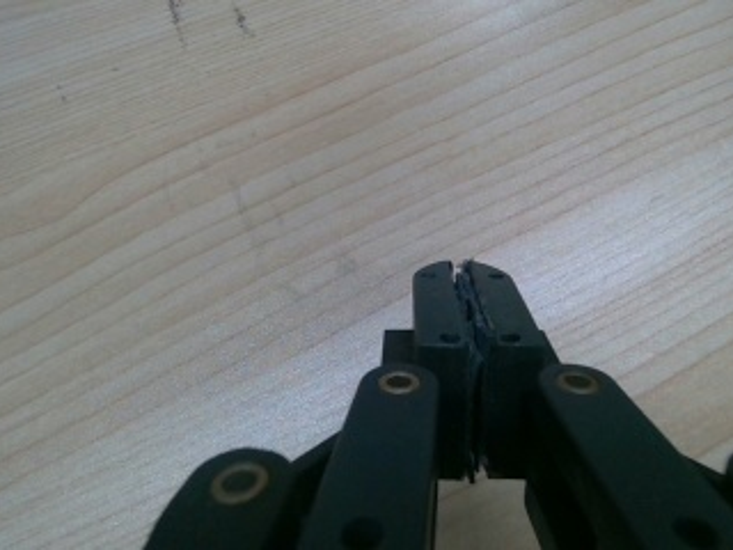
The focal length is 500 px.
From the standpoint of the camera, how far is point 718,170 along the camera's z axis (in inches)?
5.16

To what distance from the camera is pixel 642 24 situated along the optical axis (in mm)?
154

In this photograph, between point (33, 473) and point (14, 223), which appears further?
point (14, 223)

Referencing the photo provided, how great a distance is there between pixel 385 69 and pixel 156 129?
75 millimetres

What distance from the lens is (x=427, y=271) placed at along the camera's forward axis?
0.324 ft

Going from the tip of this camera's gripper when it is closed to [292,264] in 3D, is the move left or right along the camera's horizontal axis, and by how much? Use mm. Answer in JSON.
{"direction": "left", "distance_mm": 39}

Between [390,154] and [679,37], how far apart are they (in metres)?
0.101

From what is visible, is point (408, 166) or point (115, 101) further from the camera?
point (115, 101)

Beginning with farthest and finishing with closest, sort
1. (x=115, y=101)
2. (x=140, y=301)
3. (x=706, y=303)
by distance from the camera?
(x=115, y=101), (x=140, y=301), (x=706, y=303)

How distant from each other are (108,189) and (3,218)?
0.032m

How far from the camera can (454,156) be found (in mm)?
143

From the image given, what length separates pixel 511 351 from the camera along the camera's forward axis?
0.242 feet

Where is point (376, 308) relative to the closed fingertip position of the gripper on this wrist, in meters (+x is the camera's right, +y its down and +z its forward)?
(-0.016, 0.001, 0.017)

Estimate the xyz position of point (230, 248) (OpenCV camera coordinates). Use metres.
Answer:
(-0.038, -0.007, 0.141)

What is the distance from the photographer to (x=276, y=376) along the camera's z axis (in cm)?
12.6

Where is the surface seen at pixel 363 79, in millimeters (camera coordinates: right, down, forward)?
(-1, -62, 159)

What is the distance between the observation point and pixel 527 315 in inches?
3.20

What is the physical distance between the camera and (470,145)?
0.144 metres

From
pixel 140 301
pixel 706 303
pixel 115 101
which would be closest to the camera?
pixel 706 303

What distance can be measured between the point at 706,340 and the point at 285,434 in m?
0.105

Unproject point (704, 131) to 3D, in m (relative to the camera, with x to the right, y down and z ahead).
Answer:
(0.098, -0.042, 0.136)

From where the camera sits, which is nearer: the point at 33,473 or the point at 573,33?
the point at 33,473

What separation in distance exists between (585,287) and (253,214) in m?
0.093

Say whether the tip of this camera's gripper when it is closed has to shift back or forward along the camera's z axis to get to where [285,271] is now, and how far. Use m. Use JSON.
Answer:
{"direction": "forward", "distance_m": 0.024}

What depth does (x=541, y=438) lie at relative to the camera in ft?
0.227

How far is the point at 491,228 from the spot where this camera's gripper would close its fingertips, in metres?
0.033

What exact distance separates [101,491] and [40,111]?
12.3cm
